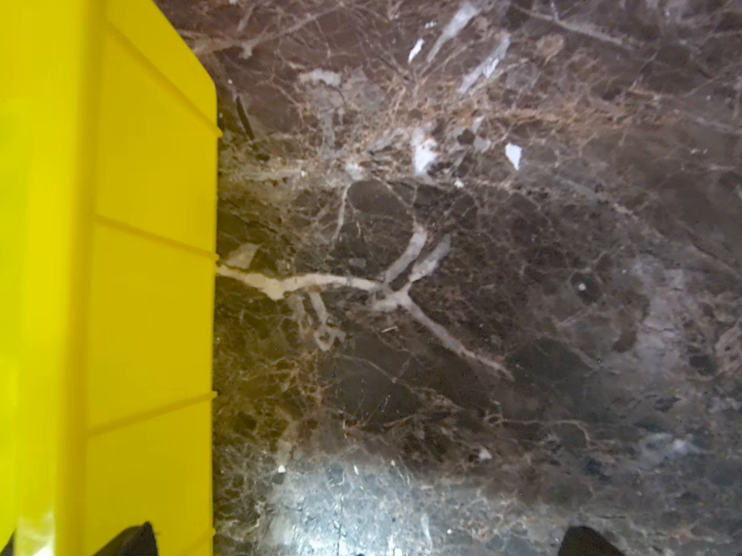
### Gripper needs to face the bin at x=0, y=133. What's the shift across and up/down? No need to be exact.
14 centimeters to the left and 8 centimeters up

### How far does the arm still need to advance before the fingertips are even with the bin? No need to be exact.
around 11 centimeters

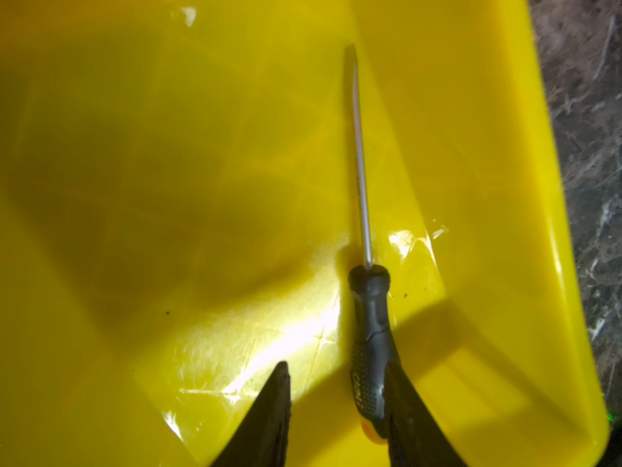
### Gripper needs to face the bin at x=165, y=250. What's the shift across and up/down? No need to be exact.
7 centimeters to the left and 3 centimeters up

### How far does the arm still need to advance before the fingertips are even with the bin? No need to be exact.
around 4 centimeters

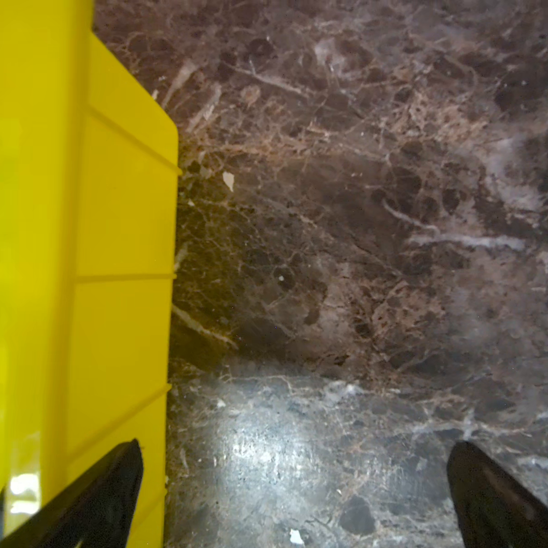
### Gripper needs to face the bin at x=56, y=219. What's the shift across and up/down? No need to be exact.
5 centimeters to the left and 7 centimeters up

